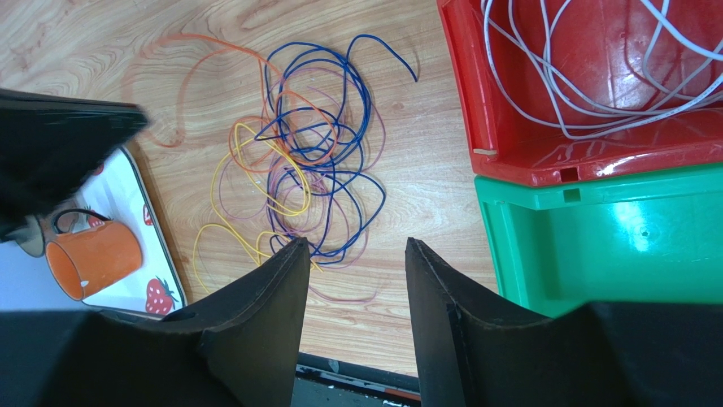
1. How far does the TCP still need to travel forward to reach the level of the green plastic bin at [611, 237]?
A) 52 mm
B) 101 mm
A
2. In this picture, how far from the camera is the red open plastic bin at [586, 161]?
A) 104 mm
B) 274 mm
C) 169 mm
C
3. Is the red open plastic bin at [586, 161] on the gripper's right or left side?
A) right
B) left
A
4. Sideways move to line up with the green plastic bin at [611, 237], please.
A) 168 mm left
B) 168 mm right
B
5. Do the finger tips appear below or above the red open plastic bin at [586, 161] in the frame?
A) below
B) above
A
